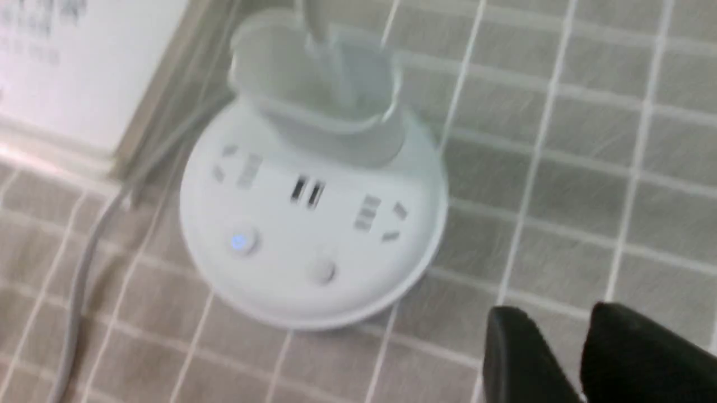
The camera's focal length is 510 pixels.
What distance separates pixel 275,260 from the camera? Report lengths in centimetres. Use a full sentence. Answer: Seen from the camera, pixel 275,260 lies at a depth of 24.6 cm.
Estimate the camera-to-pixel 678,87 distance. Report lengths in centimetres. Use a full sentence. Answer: From where the picture was taken, pixel 678,87 is about 26.4 cm away.
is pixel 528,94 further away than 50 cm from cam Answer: no
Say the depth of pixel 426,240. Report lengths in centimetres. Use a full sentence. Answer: The distance between the lens and pixel 426,240 is 24.0 cm.
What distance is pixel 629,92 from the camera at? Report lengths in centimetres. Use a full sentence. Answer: In camera coordinates, pixel 629,92 has a depth of 26.7 cm.
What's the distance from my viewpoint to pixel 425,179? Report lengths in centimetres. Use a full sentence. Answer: Along the camera's viewing axis, pixel 425,179 is 24.6 cm out.
